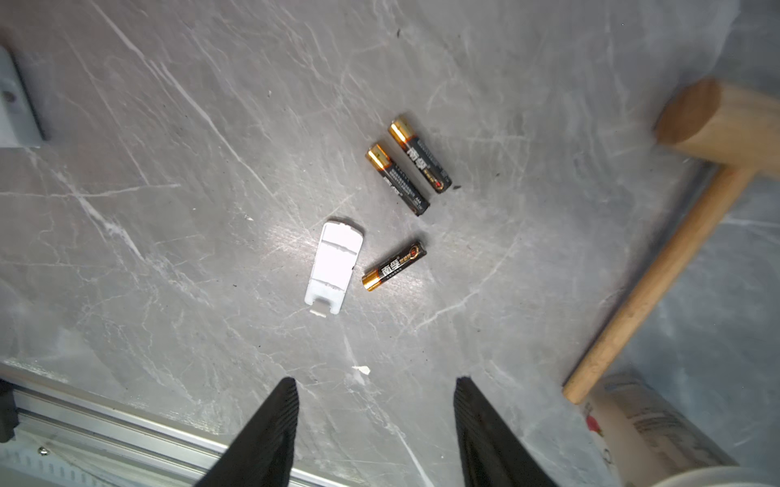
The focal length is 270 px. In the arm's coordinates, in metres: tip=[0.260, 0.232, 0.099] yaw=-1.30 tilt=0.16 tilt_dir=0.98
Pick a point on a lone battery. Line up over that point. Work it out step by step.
Lone battery: pixel (394, 265)
Where the gripper would land: (391, 279)
Gap right in the image ≈ 0.003 m
Gap up in the image ≈ 0.010 m
Image right, in the arm's axes = (cos(yaw), sin(yaw)) = (cos(-1.30), sin(-1.30)) = (0.267, -0.964)
Image up, in the arm's axes = (-sin(yaw), cos(yaw)) = (0.964, 0.267)
Move = gap right × image right + gap up × image up = 0.003 × (0.267, -0.964) + 0.010 × (0.964, 0.267) = (0.010, 0.000) m
Target = tip + move = (0.260, 0.232) + (0.010, 0.000) = (0.270, 0.232) m
Length of the move = √(0.010² + 0.000²) = 0.010 m
Lined up already (within 0.02 m)? 0.010 < 0.02, so yes
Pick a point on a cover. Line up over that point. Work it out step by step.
Cover: pixel (334, 268)
Where the gripper would land: (391, 279)
Gap right in the image ≈ -0.037 m
Gap up in the image ≈ 0.002 m
Image right, in the arm's axes = (cos(yaw), sin(yaw)) = (cos(-1.30), sin(-1.30)) = (0.267, -0.964)
Image up, in the arm's axes = (-sin(yaw), cos(yaw)) = (0.964, 0.267)
Move = gap right × image right + gap up × image up = -0.037 × (0.267, -0.964) + 0.002 × (0.964, 0.267) = (-0.008, 0.036) m
Target = tip + move = (0.260, 0.232) + (-0.008, 0.036) = (0.252, 0.268) m
Length of the move = √((-0.008)² + 0.036²) = 0.037 m
Lined up already (within 0.02 m)? 0.037 ≥ 0.02, so no
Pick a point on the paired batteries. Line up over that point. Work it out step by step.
Paired batteries: pixel (419, 155)
Where the gripper would land: (391, 279)
Gap right in the image ≈ 0.014 m
Gap up in the image ≈ 0.069 m
Image right, in the arm's axes = (cos(yaw), sin(yaw)) = (cos(-1.30), sin(-1.30)) = (0.267, -0.964)
Image up, in the arm's axes = (-sin(yaw), cos(yaw)) = (0.964, 0.267)
Move = gap right × image right + gap up × image up = 0.014 × (0.267, -0.964) + 0.069 × (0.964, 0.267) = (0.070, 0.005) m
Target = tip + move = (0.260, 0.232) + (0.070, 0.005) = (0.330, 0.237) m
Length of the move = √(0.070² + 0.005²) = 0.070 m
Lined up already (within 0.02 m)? 0.070 ≥ 0.02, so no
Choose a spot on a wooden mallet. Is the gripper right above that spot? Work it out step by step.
Wooden mallet: pixel (658, 278)
Where the gripper would land: (391, 279)
Gap right in the image ≈ 0.147 m
Gap up in the image ≈ 0.009 m
Image right, in the arm's axes = (cos(yaw), sin(yaw)) = (cos(-1.30), sin(-1.30)) = (0.267, -0.964)
Image up, in the arm's axes = (-sin(yaw), cos(yaw)) = (0.964, 0.267)
Move = gap right × image right + gap up × image up = 0.147 × (0.267, -0.964) + 0.009 × (0.964, 0.267) = (0.048, -0.139) m
Target = tip + move = (0.260, 0.232) + (0.048, -0.139) = (0.308, 0.093) m
Length of the move = √(0.048² + (-0.139)²) = 0.147 m
Lined up (within 0.02 m)? 0.147 ≥ 0.02, so no
